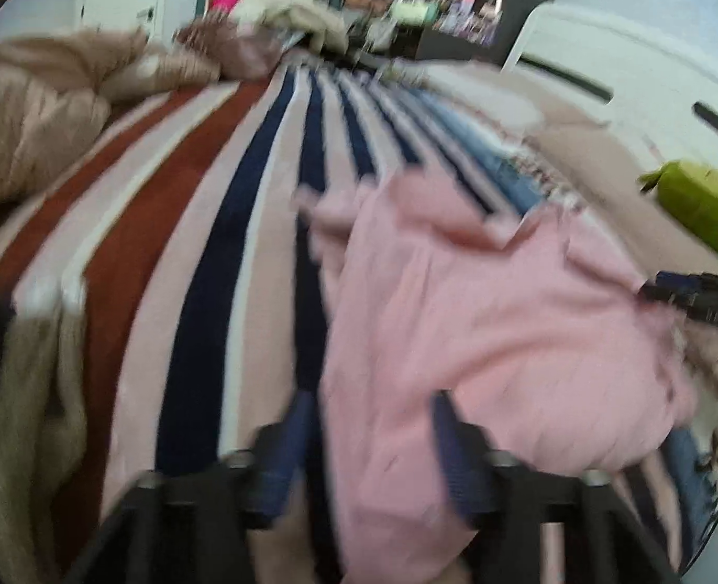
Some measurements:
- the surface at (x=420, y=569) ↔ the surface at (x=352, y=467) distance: 0.050 m
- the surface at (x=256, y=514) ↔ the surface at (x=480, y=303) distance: 0.164 m
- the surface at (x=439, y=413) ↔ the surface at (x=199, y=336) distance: 0.136 m
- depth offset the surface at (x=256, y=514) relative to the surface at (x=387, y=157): -0.356 m
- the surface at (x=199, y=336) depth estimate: 0.167 m
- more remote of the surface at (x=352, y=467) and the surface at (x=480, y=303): the surface at (x=480, y=303)
